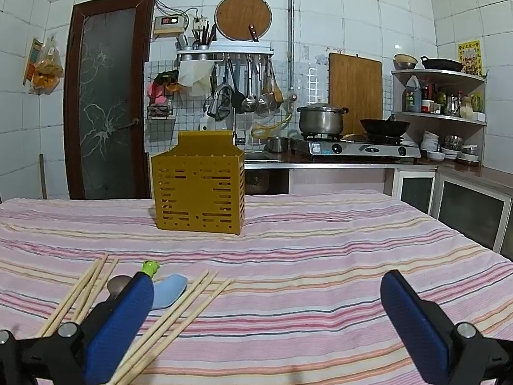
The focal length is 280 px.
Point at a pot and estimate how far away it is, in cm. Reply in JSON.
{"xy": [317, 119], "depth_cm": 139.5}
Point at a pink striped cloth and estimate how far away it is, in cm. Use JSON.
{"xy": [295, 377], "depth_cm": 17.2}
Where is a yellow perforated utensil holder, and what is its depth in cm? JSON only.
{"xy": [198, 179], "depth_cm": 43.7}
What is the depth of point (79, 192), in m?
1.644
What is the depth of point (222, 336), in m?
0.217
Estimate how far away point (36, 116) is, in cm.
140.2
